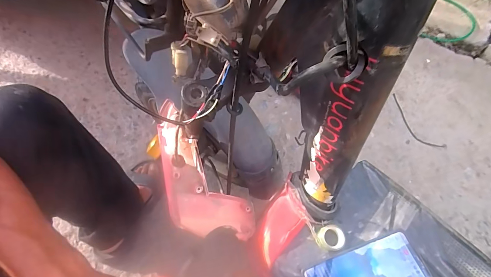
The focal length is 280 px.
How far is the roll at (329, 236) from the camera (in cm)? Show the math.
Edges: (316, 237), (345, 237)
Physical size ~ 4.4 cm
Size in pixels = 345 - 316 = 29 px
Depth = focal length * physical size / size in pixels = 280 * 4.4 / 29 = 42.5 cm
